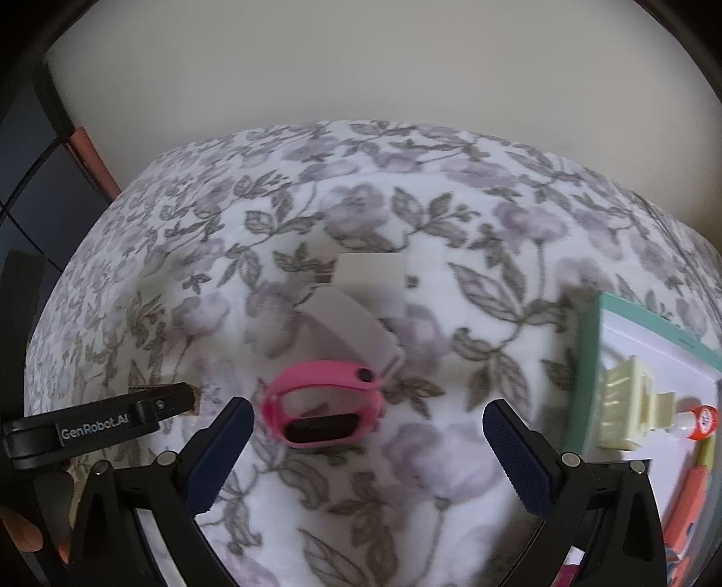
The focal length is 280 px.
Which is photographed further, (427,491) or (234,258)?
(234,258)

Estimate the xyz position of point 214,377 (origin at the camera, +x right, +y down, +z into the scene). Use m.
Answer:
(-0.108, 0.042, 0.173)

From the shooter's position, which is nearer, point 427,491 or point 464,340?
point 427,491

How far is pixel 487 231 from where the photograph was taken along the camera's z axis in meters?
0.196

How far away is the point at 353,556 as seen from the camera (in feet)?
0.360

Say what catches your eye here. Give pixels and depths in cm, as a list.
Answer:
- blanket (451,217): 20.8 cm
- teal-rimmed box (587,370): 11.9 cm
- white wristband (357,328): 12.7 cm
- pink wristband (327,409): 15.3 cm

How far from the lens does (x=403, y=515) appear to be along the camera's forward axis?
11.9 cm

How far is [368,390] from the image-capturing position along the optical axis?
0.118 m

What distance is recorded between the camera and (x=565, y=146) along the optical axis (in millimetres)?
233

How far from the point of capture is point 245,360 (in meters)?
0.176

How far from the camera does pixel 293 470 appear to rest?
0.138 m

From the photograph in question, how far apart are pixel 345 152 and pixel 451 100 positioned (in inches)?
6.23

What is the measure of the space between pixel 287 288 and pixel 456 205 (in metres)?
0.155

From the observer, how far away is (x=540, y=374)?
14.2cm

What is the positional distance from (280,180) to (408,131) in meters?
0.171

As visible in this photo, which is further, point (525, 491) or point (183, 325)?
point (183, 325)

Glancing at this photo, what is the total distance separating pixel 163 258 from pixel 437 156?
0.327 m

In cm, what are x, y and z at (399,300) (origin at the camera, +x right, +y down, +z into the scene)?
(1.8, -0.9, 15.2)
